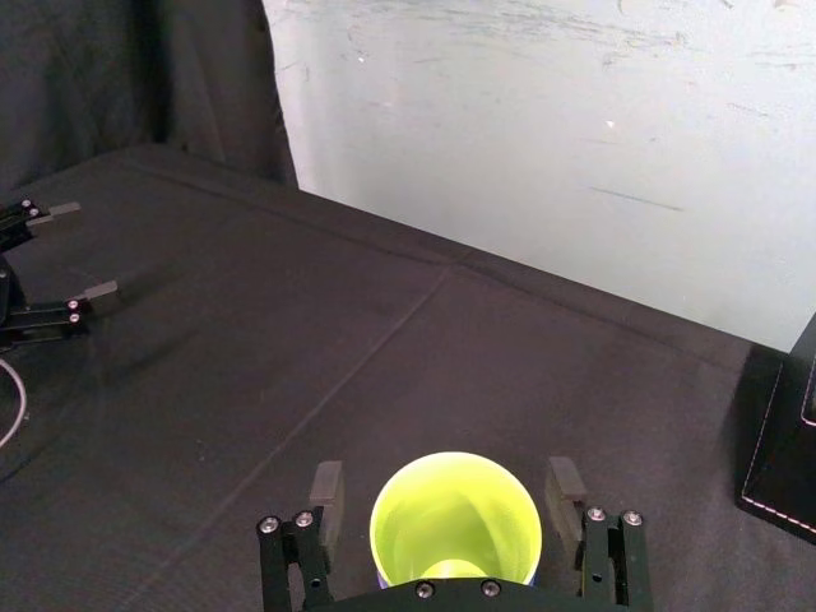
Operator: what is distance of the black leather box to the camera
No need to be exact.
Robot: Approx. 27 cm
